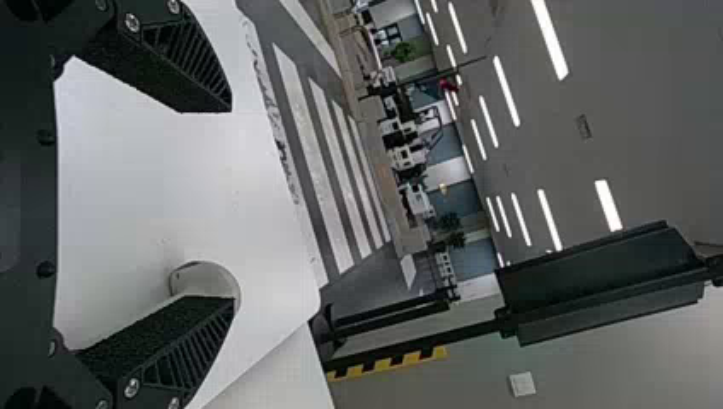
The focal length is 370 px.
Distance from camera to pixel (343, 120) minus distance to pixel (166, 227): what is it? Reply in plain English.
Answer: Pixel (343, 120) sits deeper in the scene than pixel (166, 227), by 5.32 m.
How far back from the lens is pixel (590, 55)? Reply in plain English.
Answer: Pixel (590, 55) appears at a camera distance of 3.31 m.
i need the depth for pixel (248, 17)
Reply in plain English.
Answer: Pixel (248, 17) lies at roughly 2.90 m from the camera.
